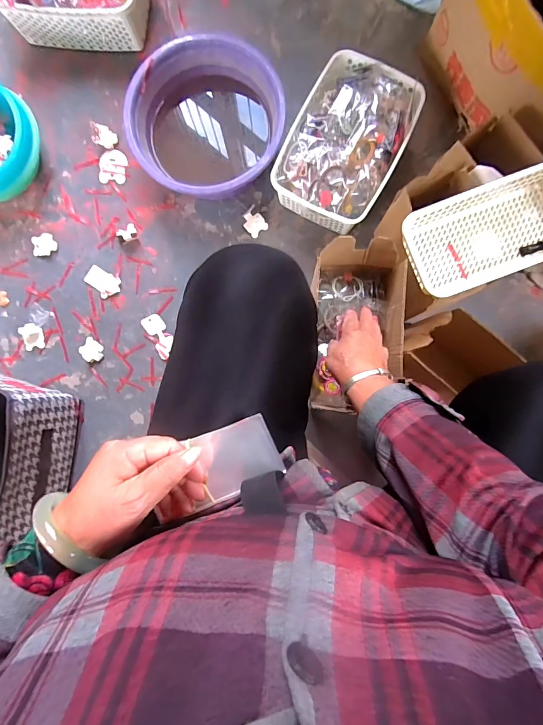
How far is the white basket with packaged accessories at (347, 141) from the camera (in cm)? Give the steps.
Opposite edges: (388, 65), (310, 221)
True span: about 33.8 cm
Span in pixels = sqrt((388 - 310)^2 + (221 - 65)^2) = 174 px
Focal length: about 370 px
Distance = focal length * true span / span in pixels = 370 * 33.8 / 174 = 71.9 cm
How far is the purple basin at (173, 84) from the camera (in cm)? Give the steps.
Opposite edges: (204, 34), (204, 199)
True span: about 32.5 cm
Span in pixels = 199 - 34 = 165 px
Distance = focal length * true span / span in pixels = 370 * 32.5 / 165 = 72.9 cm
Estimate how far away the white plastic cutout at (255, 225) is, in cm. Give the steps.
Opposite edges: (245, 213), (261, 232)
True span: about 5.1 cm
Span in pixels = sqrt((261 - 245)^2 + (232 - 213)^2) = 25 px
Distance = focal length * true span / span in pixels = 370 * 5.1 / 25 = 75.5 cm
